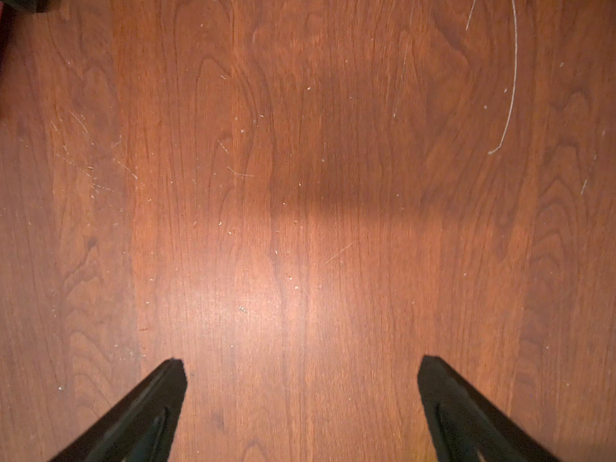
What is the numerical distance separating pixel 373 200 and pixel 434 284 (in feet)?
0.25

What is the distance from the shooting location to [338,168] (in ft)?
0.62

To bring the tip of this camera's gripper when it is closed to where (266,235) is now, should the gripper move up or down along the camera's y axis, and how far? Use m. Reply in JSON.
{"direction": "up", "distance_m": 0.047}

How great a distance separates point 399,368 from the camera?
0.21 meters

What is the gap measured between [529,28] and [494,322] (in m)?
0.19

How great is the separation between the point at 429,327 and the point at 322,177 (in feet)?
0.45

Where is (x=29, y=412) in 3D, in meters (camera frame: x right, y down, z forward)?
(-0.239, 0.145, 0.220)

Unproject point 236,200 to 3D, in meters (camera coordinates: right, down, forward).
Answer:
(-0.053, -0.021, 0.194)

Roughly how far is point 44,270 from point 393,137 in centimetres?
28.6

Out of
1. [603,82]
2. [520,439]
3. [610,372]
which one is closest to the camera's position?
[520,439]

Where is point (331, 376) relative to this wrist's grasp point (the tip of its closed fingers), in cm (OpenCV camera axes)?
(1.9, 6.0, 11.5)

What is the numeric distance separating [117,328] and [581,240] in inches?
14.22

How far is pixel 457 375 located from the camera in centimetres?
8.3

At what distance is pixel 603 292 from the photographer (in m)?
0.20

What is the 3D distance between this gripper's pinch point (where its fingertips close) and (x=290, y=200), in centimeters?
12.1

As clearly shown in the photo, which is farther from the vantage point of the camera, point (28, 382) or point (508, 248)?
point (28, 382)

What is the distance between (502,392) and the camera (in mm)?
209

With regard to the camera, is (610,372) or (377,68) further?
(610,372)

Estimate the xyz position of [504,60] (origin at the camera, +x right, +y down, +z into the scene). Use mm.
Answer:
(134, -108, 176)

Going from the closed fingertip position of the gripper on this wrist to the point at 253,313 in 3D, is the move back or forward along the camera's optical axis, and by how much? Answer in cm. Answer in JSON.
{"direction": "forward", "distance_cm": 11.0}

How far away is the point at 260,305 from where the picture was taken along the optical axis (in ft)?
0.67

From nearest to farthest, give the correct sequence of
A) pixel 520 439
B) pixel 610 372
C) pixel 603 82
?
pixel 520 439, pixel 603 82, pixel 610 372

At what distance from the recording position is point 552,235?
0.19 m

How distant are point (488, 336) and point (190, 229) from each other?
242 mm

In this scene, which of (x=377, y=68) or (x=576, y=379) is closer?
(x=377, y=68)

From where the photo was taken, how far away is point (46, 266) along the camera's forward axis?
0.20 meters

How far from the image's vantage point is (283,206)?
19.4 centimetres
